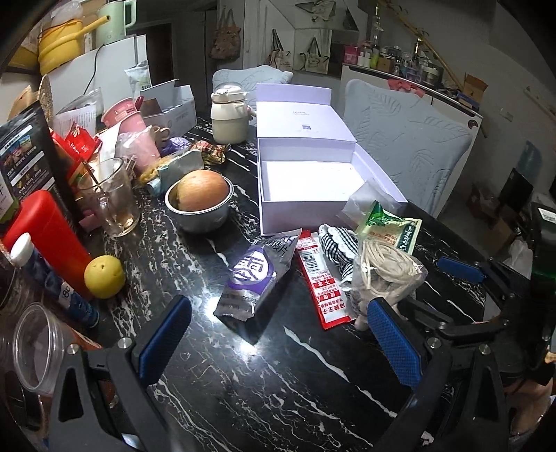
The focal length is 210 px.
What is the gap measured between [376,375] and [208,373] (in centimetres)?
17.3

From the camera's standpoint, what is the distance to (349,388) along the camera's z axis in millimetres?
164

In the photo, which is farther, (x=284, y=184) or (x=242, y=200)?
(x=284, y=184)

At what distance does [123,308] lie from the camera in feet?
0.675

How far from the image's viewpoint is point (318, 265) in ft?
0.842

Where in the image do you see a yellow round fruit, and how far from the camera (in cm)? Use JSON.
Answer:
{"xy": [104, 276], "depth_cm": 18.6}

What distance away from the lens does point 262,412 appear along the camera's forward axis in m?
0.147

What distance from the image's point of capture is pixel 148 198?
356 mm

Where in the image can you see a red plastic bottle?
[48, 236]

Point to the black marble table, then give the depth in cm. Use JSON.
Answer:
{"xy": [243, 382], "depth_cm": 16.8}

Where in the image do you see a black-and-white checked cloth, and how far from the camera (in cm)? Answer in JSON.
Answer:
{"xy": [338, 246], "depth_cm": 21.9}

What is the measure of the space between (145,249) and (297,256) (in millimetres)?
222

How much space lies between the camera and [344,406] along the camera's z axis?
150 millimetres

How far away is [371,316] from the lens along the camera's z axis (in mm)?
104

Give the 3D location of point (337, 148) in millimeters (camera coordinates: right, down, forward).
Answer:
(134, -194, 436)

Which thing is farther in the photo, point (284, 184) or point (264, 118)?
point (264, 118)

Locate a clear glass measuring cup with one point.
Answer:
[108, 195]

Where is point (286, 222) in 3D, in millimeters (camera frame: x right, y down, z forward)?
(13, -17, 286)

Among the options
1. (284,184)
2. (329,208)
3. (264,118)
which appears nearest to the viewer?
(329,208)

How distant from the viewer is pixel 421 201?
54.3cm

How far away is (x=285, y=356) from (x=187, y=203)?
0.211 m

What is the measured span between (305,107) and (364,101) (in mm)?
228

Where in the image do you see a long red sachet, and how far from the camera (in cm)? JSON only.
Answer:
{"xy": [319, 281], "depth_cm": 24.2}
